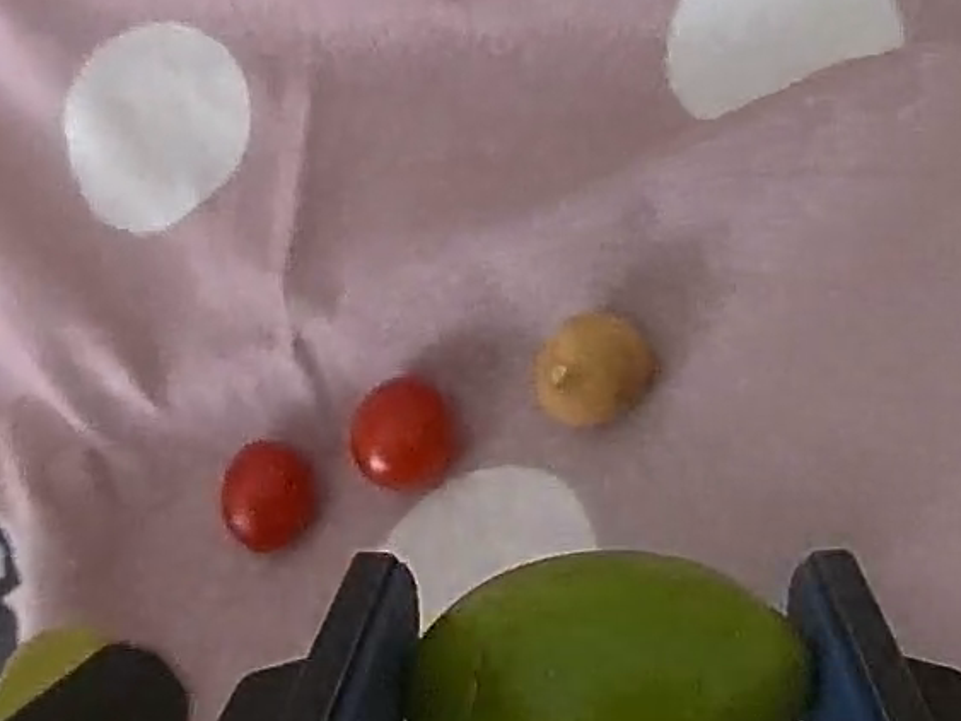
**Question:** To find the tomato at (407, 443) in the image after spotting the green mango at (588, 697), should I look left or right?
**Answer:** left

**Question:** Would a robot that believes the tomato at (407, 443) is further right than the green mango in this view be mistaken?
**Answer:** yes

**Question:** If you slide a card upward over the picture from the bottom, which of the green mango or the brown fruit at (596, 364) disappears sooner?
**Answer:** the green mango

**Question:** Printing this photo line by line beginning at the top, would the green mango start printing later than the brown fruit at (596, 364)?
**Answer:** yes

**Question:** If the tomato at (407, 443) and the green mango were towed in a line straight toward the camera, would the green mango be in front?
**Answer:** yes

